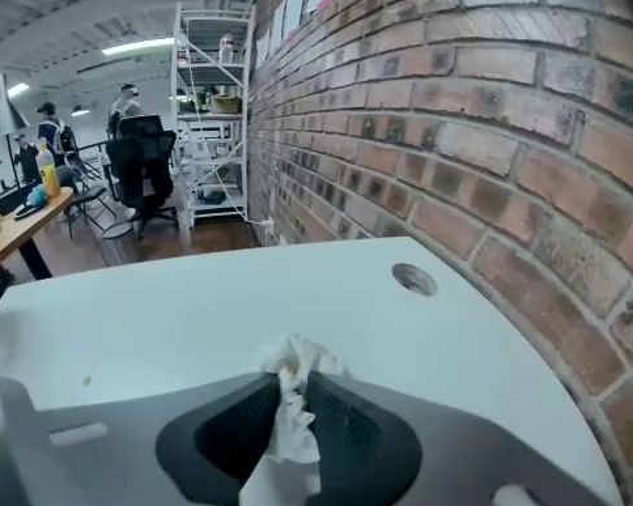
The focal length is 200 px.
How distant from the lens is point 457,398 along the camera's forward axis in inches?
4.23

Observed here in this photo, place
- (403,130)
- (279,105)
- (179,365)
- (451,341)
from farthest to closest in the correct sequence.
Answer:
1. (279,105)
2. (403,130)
3. (451,341)
4. (179,365)

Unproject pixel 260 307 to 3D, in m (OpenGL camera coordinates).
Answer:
(-0.044, -0.044, -0.150)

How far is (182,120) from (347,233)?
1.889m

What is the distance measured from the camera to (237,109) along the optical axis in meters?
1.493

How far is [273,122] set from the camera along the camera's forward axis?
95.0cm

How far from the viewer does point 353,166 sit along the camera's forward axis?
1.506ft

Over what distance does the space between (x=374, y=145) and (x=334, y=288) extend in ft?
1.122

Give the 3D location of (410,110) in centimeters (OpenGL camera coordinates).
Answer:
(16.5, 24.8, -29.9)

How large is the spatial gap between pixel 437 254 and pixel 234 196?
89.06 inches

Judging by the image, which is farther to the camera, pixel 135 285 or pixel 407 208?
pixel 407 208

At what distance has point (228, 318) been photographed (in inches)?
5.30

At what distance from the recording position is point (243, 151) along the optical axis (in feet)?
5.517

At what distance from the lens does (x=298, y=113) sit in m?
0.679

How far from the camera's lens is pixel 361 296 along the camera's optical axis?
0.184 meters

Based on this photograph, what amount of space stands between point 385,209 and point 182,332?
385mm

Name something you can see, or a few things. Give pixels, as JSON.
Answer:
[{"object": "tissue", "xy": [293, 383]}, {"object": "brick wall", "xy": [500, 117]}]

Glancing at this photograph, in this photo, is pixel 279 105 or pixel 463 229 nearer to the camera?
pixel 463 229
